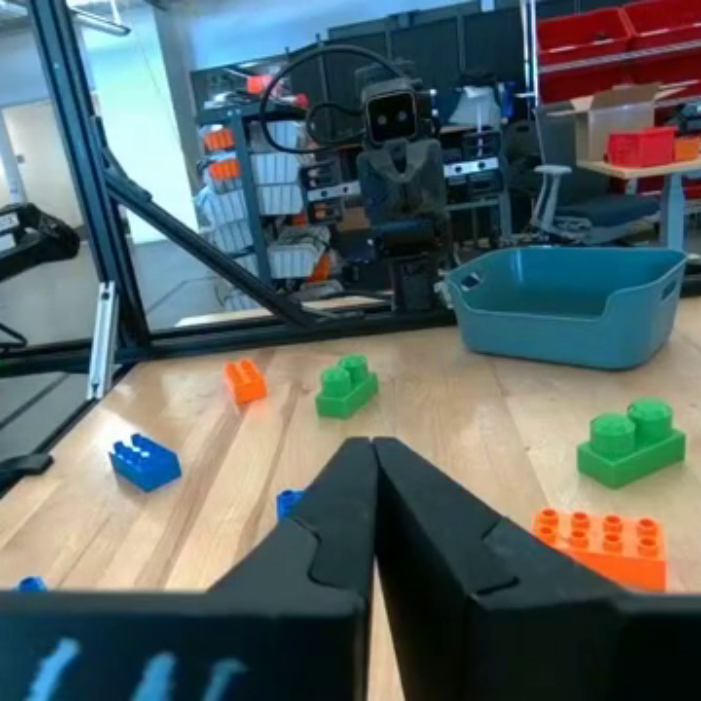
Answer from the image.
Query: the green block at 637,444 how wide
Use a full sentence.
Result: The span of the green block at 637,444 from edge to edge is 4.2 cm.
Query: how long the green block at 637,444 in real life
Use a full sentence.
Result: End to end, the green block at 637,444 spans about 6.2 cm.
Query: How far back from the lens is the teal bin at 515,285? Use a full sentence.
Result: The teal bin at 515,285 sits 69.4 cm from the camera.
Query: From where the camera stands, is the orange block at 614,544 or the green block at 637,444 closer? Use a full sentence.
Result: Comparing the orange block at 614,544 with the green block at 637,444, the nearer to the camera is the orange block.
